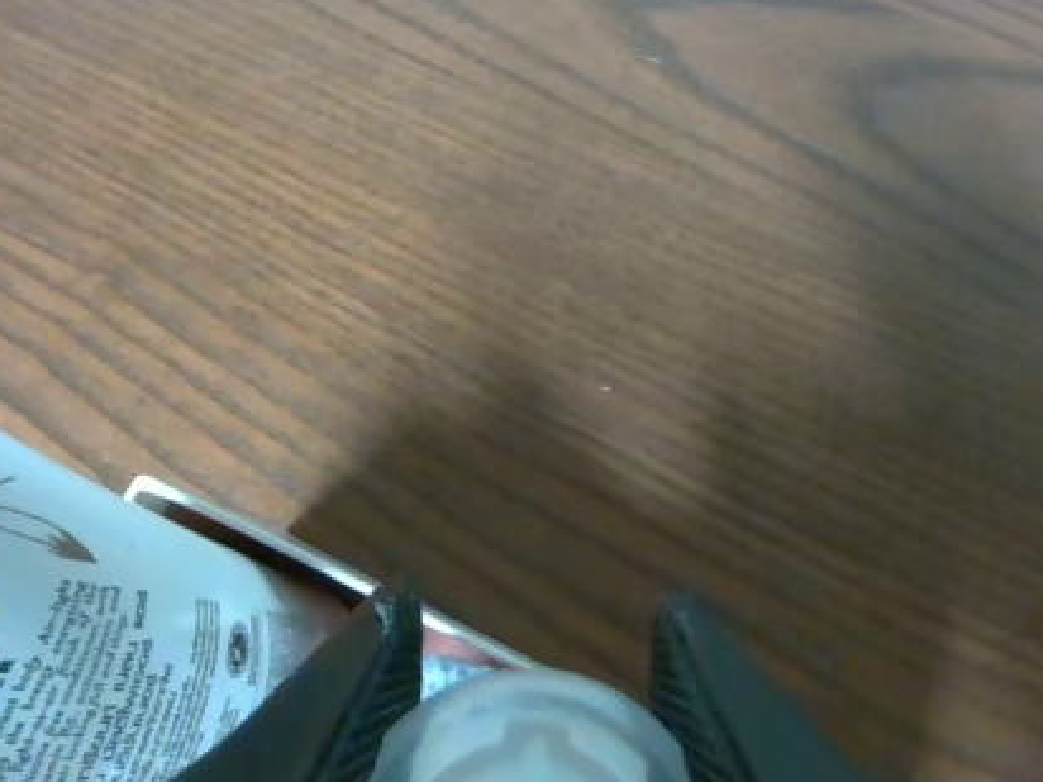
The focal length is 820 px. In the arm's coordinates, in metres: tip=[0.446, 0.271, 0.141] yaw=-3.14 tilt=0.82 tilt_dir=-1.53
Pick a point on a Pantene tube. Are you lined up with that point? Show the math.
Pantene tube: pixel (3, 644)
Where the gripper would land, going straight down: (524, 654)
Offset right in the picture ≈ -0.054 m
Offset up in the picture ≈ 0.000 m
Picture right, in the arm's axes = (cos(yaw), sin(yaw)) = (cos(-3.14), sin(-3.14)) = (-1.000, -0.002)
Picture up, in the arm's axes = (-sin(yaw), cos(yaw)) = (0.002, -1.000)
Move = offset right × picture right + offset up × picture up = -0.054 × (-1.000, -0.002) + 0.000 × (0.002, -1.000) = (0.054, 0.000) m
Target = tip + move = (0.446, 0.271) + (0.054, 0.000) = (0.500, 0.271) m
Length of the move = √(0.054² + 0.000²) = 0.054 m
Lined up (within 0.02 m)? 0.054 ≥ 0.02, so no
